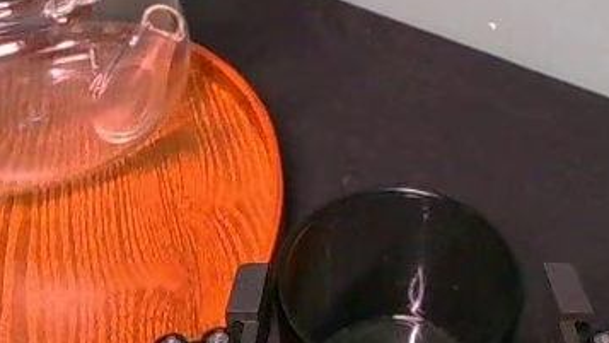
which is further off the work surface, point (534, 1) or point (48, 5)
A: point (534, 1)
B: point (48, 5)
B
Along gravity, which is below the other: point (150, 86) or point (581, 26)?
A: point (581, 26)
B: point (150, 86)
A
